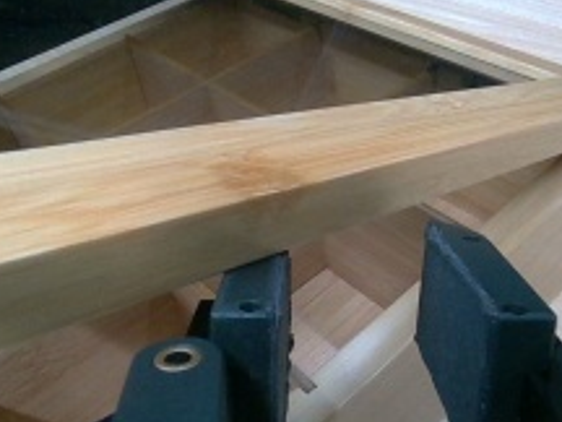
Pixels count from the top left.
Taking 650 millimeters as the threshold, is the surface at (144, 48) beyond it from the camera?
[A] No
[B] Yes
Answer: A
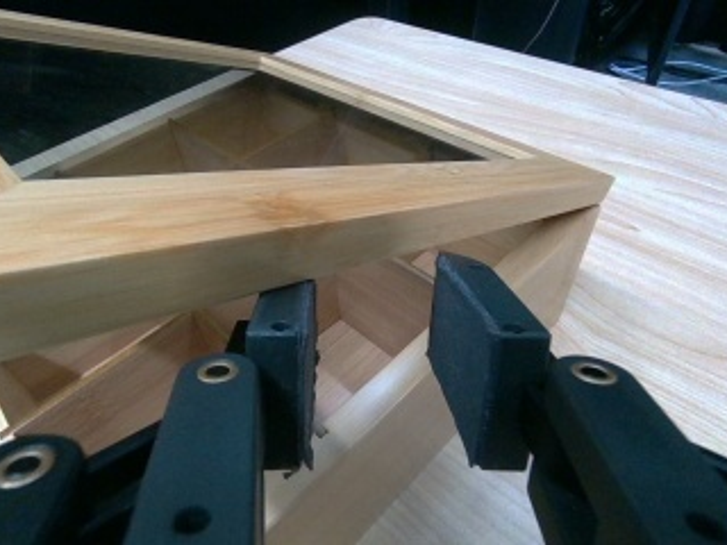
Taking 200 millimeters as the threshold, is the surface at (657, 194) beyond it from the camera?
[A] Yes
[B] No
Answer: A
